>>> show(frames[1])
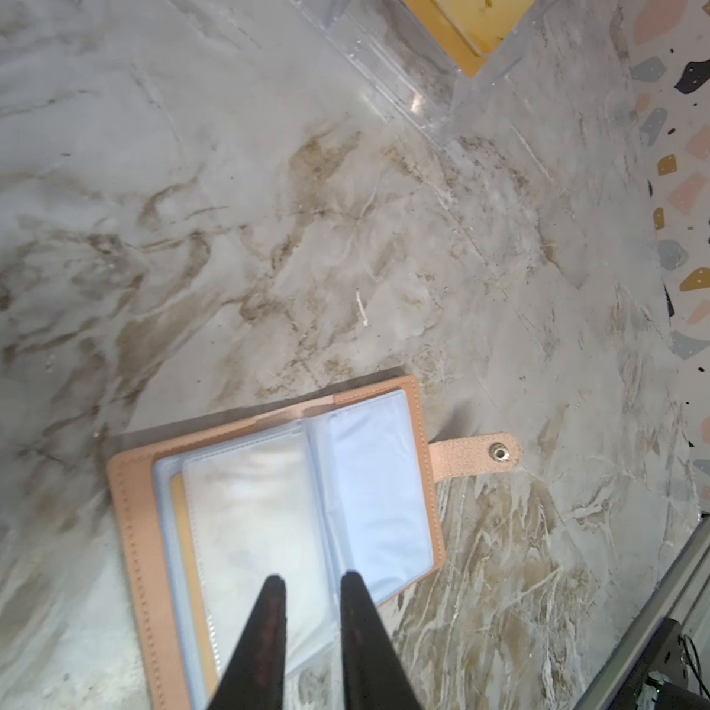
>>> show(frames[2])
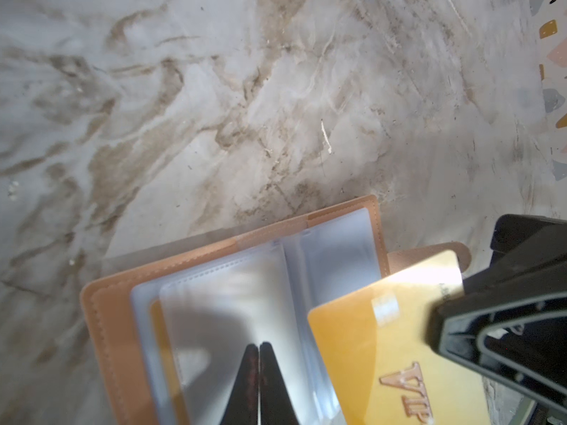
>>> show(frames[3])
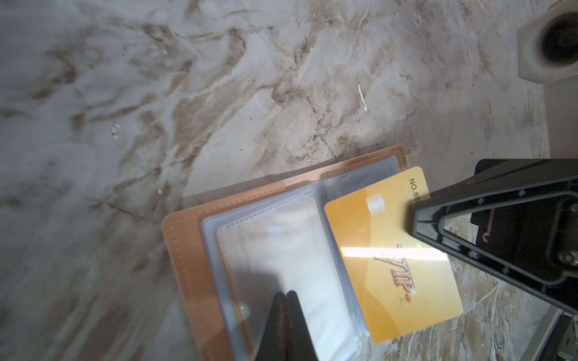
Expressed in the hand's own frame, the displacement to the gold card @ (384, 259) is 0.056 m right, 0.005 m up and 0.022 m forward.
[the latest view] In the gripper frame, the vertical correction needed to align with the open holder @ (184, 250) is 0.026 m up.
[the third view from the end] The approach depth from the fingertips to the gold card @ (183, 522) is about 0.049 m.
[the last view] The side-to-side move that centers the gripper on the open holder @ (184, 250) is 0.043 m left.
